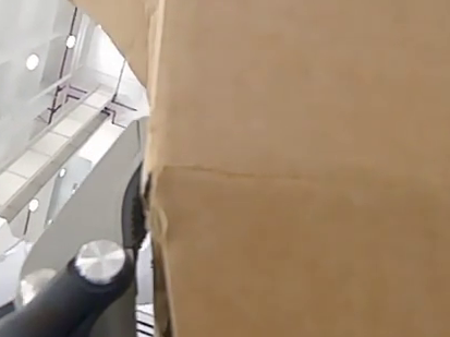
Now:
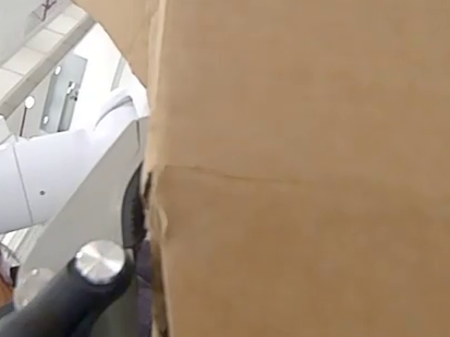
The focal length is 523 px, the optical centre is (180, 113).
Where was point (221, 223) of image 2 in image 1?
moved
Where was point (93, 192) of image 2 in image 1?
on the gripper
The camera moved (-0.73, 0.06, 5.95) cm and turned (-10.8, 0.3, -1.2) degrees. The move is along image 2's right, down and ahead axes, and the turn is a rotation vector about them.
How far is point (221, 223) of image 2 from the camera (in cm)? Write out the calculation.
Match in image 1: it moved, so can't triangulate
Depth by eye ≈ 6.3 cm
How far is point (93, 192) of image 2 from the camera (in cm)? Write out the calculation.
Match in image 1: it moves with the camera, so can't triangulate
Depth by eye ≈ 10.1 cm
